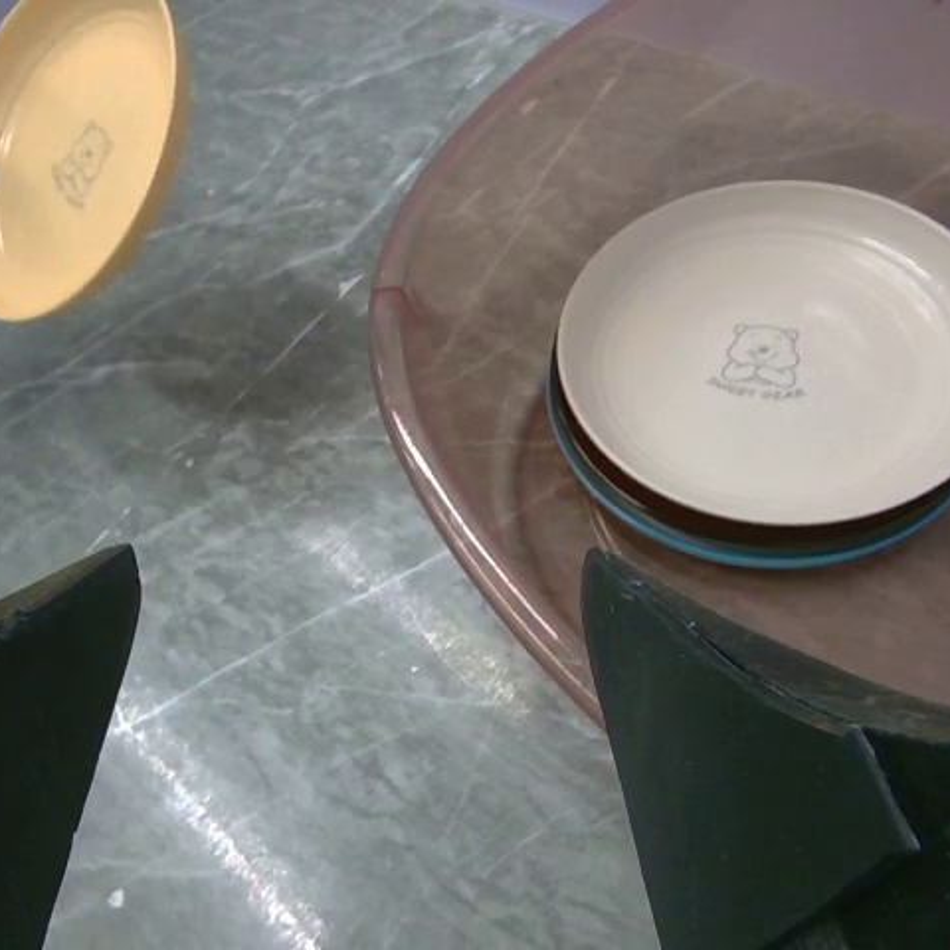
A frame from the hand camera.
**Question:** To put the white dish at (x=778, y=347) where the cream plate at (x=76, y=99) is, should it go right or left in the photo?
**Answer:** left

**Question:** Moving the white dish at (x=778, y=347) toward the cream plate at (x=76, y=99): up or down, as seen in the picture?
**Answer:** up

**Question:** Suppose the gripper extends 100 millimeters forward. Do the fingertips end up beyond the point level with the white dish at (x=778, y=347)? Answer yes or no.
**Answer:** No

